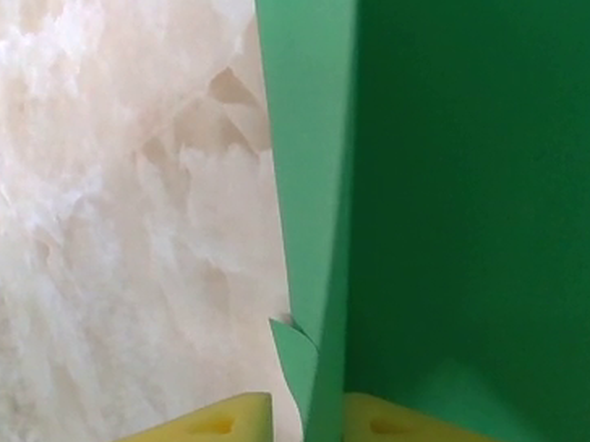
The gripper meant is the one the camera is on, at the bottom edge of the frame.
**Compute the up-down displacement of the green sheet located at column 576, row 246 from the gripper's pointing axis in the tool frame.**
up 2.5cm

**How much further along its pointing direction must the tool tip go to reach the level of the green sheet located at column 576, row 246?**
0.8cm

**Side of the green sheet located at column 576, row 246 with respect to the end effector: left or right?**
right

